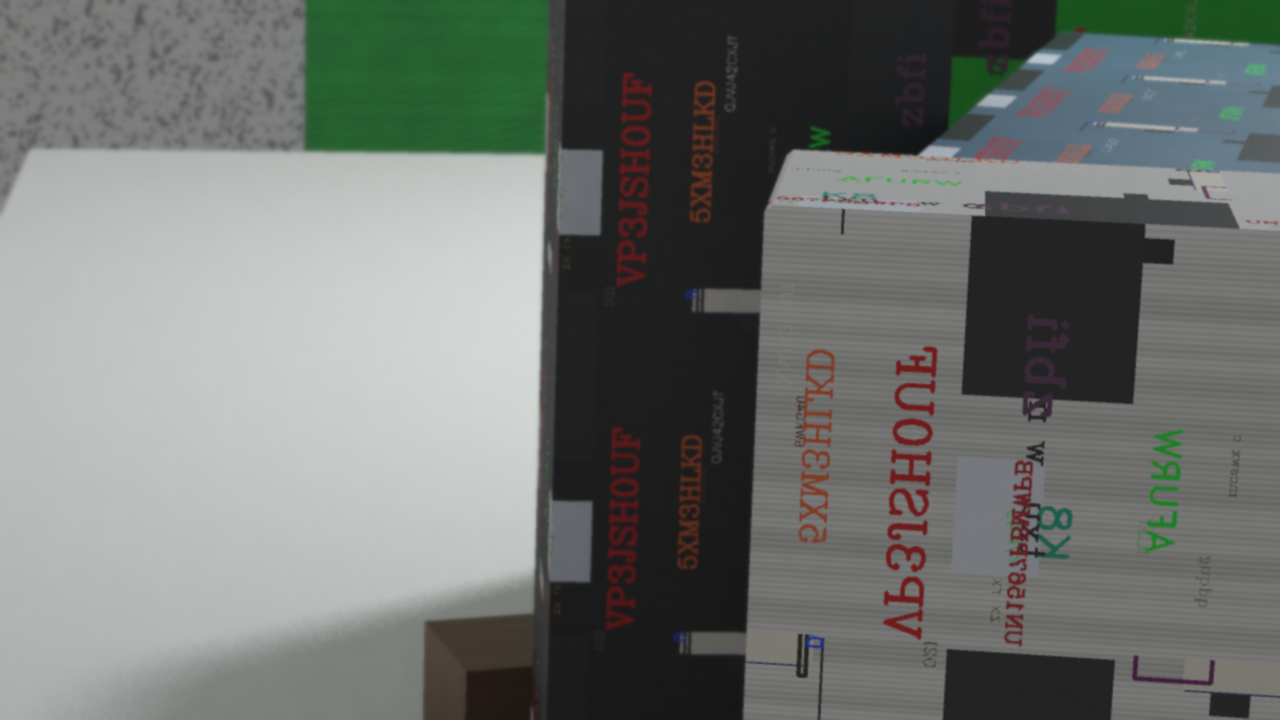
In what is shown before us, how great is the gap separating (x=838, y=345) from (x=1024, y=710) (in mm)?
47

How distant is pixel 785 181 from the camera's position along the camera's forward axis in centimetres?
34.9

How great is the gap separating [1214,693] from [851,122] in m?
0.212

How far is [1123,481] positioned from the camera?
1.100ft

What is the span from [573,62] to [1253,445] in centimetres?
22.0

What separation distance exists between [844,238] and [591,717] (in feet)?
0.785

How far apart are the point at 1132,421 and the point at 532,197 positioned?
3.206 feet

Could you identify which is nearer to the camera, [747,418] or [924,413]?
[924,413]

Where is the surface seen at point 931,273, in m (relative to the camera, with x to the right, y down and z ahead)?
(0.032, -0.009, 0.333)

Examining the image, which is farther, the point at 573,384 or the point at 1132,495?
the point at 573,384

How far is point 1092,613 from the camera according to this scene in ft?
1.112

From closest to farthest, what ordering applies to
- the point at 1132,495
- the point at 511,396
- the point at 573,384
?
1. the point at 1132,495
2. the point at 573,384
3. the point at 511,396

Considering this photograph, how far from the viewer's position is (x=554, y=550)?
549 millimetres

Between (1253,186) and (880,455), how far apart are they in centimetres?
5.8

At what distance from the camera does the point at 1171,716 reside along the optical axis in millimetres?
341

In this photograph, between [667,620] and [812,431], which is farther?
[667,620]

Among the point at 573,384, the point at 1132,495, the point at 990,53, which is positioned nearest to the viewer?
the point at 1132,495

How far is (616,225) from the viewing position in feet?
1.758

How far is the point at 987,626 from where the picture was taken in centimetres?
34.1

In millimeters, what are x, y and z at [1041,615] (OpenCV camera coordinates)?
(45, 28, 340)

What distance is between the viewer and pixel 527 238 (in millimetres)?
1212

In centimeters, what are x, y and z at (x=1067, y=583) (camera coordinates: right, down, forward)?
(4.7, 2.5, 33.9)

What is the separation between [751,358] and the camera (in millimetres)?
543
